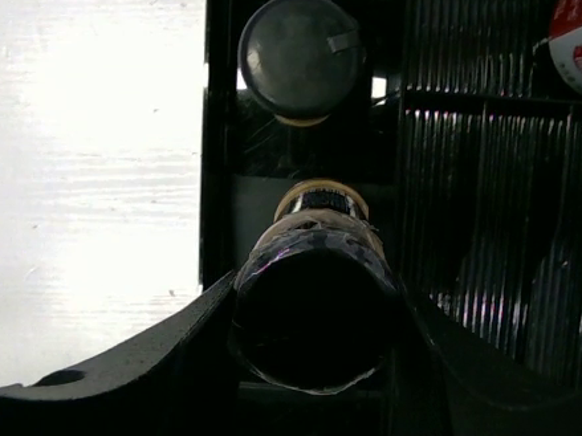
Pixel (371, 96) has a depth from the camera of 26.6 cm.
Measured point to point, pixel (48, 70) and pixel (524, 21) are 24.4 cm apart.
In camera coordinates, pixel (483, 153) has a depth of 26.3 cm.
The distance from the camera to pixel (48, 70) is 27.5 cm.
